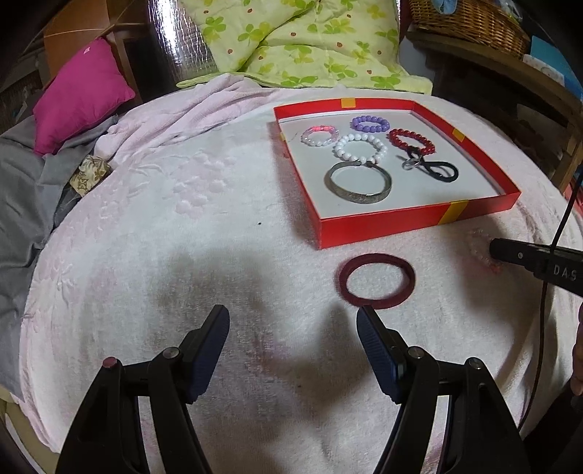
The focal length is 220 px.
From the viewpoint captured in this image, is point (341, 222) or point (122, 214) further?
point (122, 214)

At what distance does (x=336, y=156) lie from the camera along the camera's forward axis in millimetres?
236

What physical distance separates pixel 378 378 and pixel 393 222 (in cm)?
11.5

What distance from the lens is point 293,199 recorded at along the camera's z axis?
213 mm

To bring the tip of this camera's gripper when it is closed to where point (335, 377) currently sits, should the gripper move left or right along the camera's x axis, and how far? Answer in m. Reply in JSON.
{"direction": "right", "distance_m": 0.027}

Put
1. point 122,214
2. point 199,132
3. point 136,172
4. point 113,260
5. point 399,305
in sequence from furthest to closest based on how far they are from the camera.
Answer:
point 199,132 > point 136,172 > point 122,214 > point 113,260 > point 399,305

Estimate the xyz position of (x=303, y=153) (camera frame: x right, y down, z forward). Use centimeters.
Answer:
(1.4, -11.4, 24.6)

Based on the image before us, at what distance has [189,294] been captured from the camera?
0.520ft

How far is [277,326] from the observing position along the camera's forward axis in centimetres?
14.0

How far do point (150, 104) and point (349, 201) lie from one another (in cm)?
60.3

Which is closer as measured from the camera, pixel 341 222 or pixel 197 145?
pixel 341 222

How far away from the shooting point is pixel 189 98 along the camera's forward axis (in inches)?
14.80

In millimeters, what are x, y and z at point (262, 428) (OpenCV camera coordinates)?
(-17, 106, 101)

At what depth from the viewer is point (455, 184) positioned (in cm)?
19.7

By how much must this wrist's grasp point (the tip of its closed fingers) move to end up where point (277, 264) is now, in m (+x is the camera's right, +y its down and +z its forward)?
(-0.010, -0.024, 0.038)

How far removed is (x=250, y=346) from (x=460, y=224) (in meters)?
0.21

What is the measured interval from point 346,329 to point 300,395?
51 mm

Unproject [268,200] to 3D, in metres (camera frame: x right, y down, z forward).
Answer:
(-0.022, -0.049, 0.215)

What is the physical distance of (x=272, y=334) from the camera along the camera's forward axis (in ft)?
0.45

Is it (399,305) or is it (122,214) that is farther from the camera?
(122,214)

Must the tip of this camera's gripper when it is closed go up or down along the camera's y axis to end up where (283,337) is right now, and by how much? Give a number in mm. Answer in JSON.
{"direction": "down", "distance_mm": 21}

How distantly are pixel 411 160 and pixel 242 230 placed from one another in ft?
0.66

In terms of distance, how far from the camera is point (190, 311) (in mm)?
149

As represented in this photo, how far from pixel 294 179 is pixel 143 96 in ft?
2.76

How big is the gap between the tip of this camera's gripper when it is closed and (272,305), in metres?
0.02

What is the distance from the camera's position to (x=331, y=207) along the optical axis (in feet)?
0.62

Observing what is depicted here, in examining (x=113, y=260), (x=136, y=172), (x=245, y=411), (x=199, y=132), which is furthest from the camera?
(x=199, y=132)
